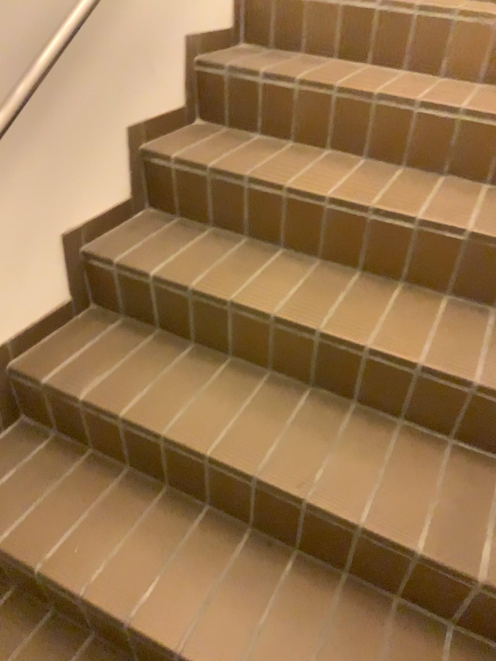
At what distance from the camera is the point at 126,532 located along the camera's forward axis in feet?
3.78

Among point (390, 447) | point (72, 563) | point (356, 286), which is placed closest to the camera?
point (72, 563)

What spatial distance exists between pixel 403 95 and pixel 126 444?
110 cm

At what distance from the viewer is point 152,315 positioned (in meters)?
1.41

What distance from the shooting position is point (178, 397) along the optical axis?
4.03 ft

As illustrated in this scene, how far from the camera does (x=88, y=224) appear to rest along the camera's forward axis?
1.40 metres

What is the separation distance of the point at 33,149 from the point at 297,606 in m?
1.05

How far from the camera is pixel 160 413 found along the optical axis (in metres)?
1.18

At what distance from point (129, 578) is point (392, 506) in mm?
519

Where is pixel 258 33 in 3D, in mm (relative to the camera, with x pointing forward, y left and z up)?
(1771, -36, 924)

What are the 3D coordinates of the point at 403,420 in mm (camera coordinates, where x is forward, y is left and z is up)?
(1213, -340, -213)

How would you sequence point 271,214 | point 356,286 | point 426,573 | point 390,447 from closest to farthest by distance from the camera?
point 426,573 → point 390,447 → point 356,286 → point 271,214

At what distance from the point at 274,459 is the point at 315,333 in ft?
0.92

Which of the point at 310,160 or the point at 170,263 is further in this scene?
the point at 310,160

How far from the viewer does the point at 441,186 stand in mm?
1385

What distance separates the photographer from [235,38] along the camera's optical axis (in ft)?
5.73

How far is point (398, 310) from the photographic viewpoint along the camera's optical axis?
1264 mm

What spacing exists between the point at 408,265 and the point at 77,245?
802mm

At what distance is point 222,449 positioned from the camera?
112 cm

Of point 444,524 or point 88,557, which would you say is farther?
point 88,557

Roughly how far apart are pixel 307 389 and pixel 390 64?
1.02 metres

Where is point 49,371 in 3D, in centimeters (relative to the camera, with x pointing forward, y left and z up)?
(129, 46, -11)

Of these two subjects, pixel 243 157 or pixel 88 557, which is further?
pixel 243 157
